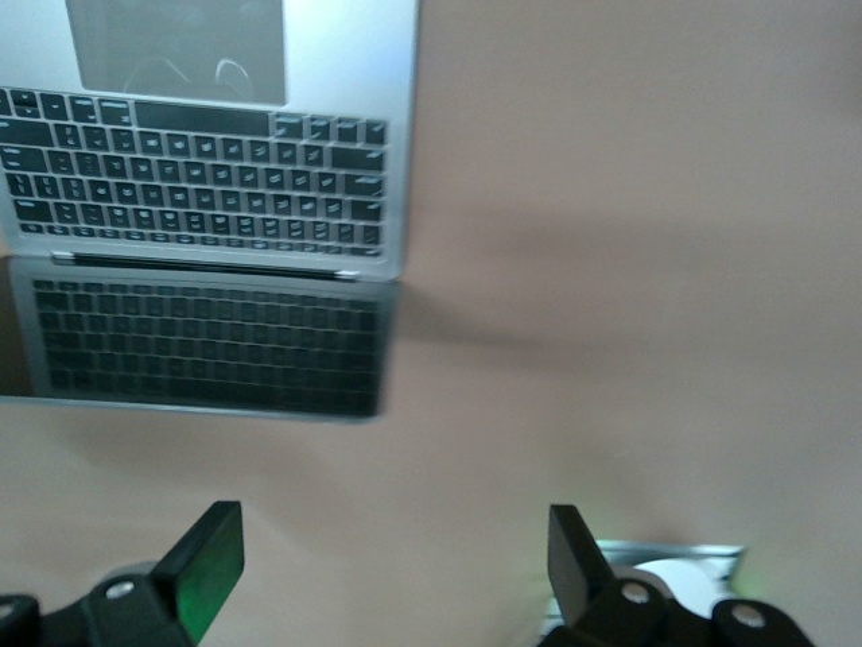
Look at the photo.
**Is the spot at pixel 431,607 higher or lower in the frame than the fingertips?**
Lower.

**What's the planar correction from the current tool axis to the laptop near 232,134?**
131 mm to the left; 171 mm up.

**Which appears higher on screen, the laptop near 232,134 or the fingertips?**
The laptop near 232,134.

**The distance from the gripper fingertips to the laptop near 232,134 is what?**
About 312 mm.

